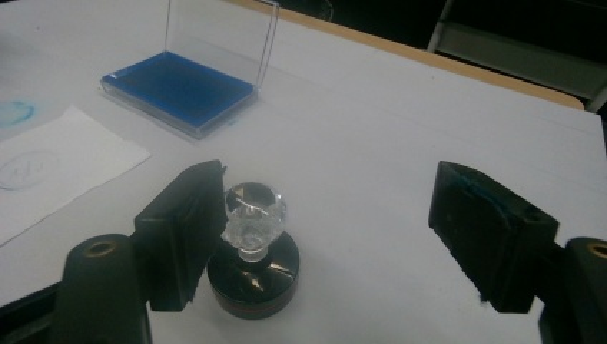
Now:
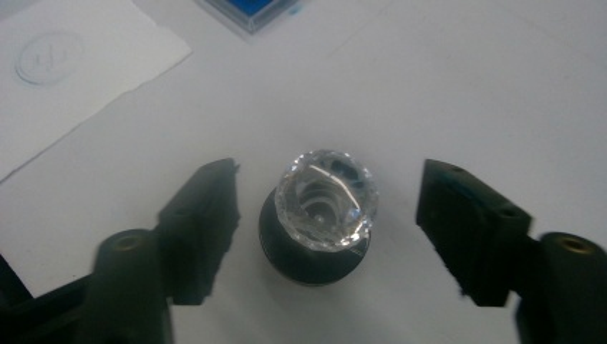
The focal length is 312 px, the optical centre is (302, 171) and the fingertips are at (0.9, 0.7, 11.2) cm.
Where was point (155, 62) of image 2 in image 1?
[120, 165]
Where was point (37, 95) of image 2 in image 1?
[13, 197]
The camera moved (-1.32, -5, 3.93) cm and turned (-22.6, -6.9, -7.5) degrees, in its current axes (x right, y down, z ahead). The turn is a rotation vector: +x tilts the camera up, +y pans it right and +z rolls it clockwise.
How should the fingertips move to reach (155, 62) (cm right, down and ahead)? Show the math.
In image 1: (120, 165)
Lens distortion: small
With the camera's turn undone = (120, 165) rotated by (22.6, 6.9, 7.5) degrees = (162, 15)
Disparity in y = 15 - 62 = -47 px
Pixels from centre = 15 - 171 = -156 px
Depth = (focal length * move down - pixels from centre * move ahead) / disparity = (312 * (-5) - (-156) * 3.93) / (-47) = (-1560 - (-613.08)) / (-47) = -946.92 / (-47) = 20.1 cm
Right of the camera ≈ -9.6 cm
Down from the camera ≈ -7.1 cm
From the fingertips = (right, down, depth) - fingertips = (-9.6, -7.1, 20.1) - (0.9, 0.7, 11.2) = (-10.5, -7.8, 8.9) cm
Is that point where the fingertips would close? no
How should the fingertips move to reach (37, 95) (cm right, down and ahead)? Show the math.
In image 1: (13, 197)
Lens distortion: small
With the camera's turn undone = (13, 197) rotated by (22.6, 6.9, 7.5) degrees = (67, 39)
Disparity in y = 39 - 95 = -56 px
Pixels from centre = 39 - 171 = -132 px
Depth = (focal length * move down - pixels from centre * move ahead) / disparity = (312 * (-5) - (-132) * 3.93) / (-56) = (-1560 - (-518.76)) / (-56) = -1041.24 / (-56) = 18.6 cm
Right of the camera ≈ -16.0 cm
Down from the camera ≈ -4.6 cm
From the fingertips = (right, down, depth) - fingertips = (-16.0, -4.6, 18.6) - (0.9, 0.7, 11.2) = (-16.9, -5.3, 7.4) cm
Is that point where the fingertips would close? no
